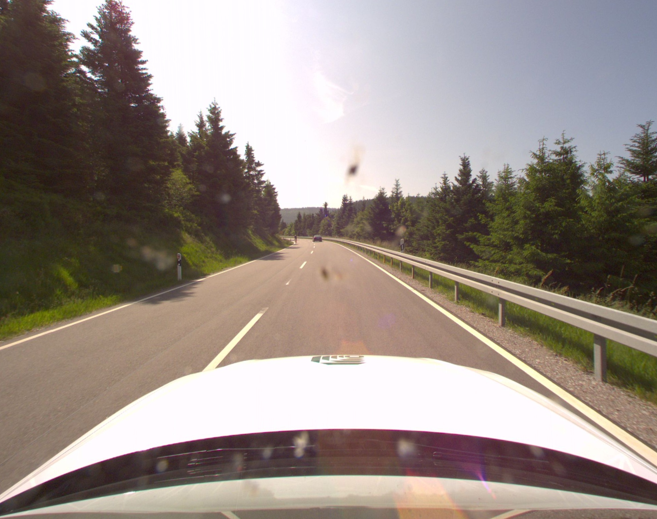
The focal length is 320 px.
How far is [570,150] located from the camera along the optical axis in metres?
21.6

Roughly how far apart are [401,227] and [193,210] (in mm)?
29670

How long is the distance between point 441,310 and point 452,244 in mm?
22278

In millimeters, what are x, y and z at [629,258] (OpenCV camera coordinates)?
(13457, -77, 14323)

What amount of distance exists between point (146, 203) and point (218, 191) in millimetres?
10146

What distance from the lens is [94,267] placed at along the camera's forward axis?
11.2m

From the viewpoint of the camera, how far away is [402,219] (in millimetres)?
49082

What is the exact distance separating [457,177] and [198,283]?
76.9ft

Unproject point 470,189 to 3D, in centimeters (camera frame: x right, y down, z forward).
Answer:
(1168, -574, 2608)

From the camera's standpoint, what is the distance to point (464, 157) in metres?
26.6

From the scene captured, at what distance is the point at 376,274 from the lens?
40.0 feet

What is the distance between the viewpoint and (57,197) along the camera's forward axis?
1333 centimetres

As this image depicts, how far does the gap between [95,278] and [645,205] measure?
2436 cm

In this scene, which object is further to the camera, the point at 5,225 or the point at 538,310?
the point at 5,225

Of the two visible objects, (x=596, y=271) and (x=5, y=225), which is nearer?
(x=5, y=225)

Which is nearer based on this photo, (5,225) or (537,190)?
(5,225)

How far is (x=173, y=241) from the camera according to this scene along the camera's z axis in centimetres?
1900

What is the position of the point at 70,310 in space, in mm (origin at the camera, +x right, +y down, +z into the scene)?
(-5868, 1131, 7583)

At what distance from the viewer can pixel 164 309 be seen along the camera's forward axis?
7259 mm

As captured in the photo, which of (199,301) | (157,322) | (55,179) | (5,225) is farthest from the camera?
(55,179)

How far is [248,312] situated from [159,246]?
40.6ft

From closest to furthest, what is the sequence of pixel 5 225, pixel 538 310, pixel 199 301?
pixel 538 310
pixel 199 301
pixel 5 225

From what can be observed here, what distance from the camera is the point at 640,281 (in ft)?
44.6
